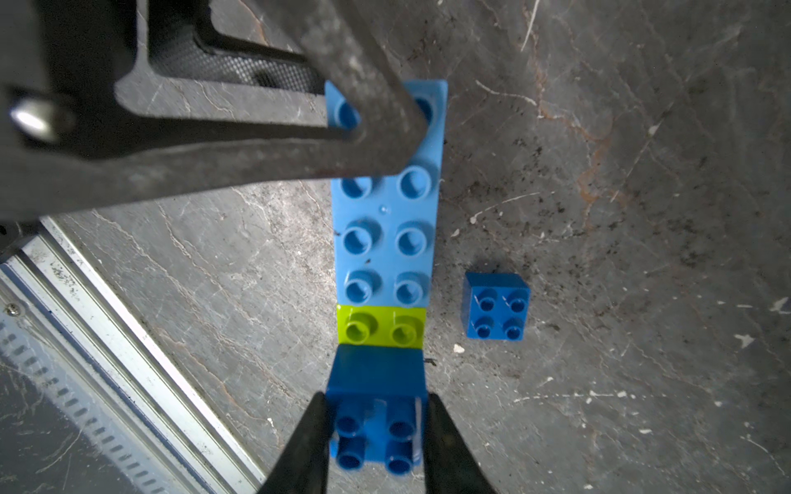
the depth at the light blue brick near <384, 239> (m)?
0.088 meters
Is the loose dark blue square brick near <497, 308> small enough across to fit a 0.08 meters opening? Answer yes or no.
Yes
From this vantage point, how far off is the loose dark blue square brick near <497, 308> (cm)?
15.5 centimeters
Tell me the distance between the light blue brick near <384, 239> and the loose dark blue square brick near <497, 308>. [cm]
9.8 centimeters
